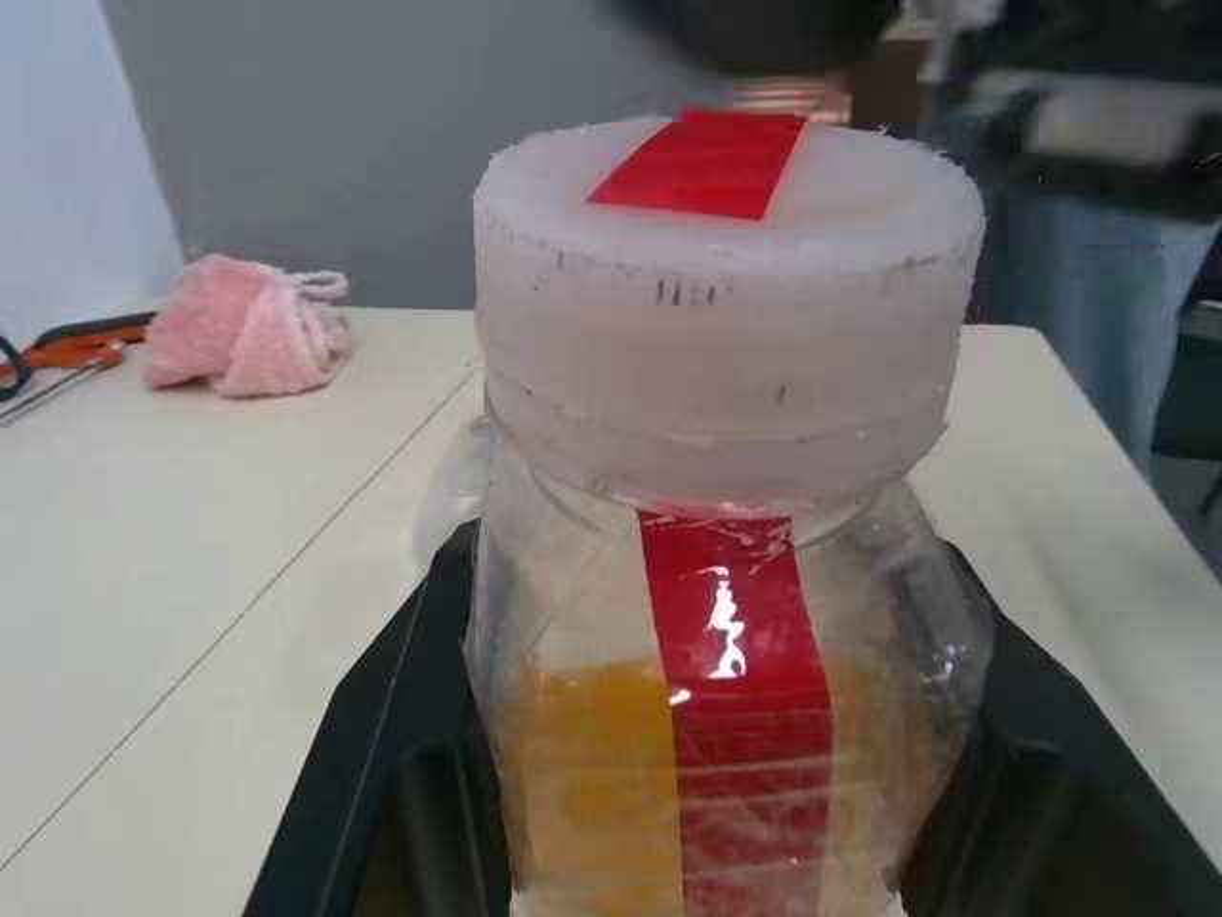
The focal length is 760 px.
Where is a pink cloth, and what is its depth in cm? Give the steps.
Pixel: (243, 325)
Edges: (242, 396), (258, 263)
Apparent size = sqrt((258 - 242)^2 + (396 - 263)^2) = 134 px
Real size ≈ 9.3 cm
Depth = focal length * real size / apparent size = 760 * 9.3 / 134 = 52.7 cm
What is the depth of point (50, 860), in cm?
22.3
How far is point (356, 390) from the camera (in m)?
0.52
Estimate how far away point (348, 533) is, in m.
0.37
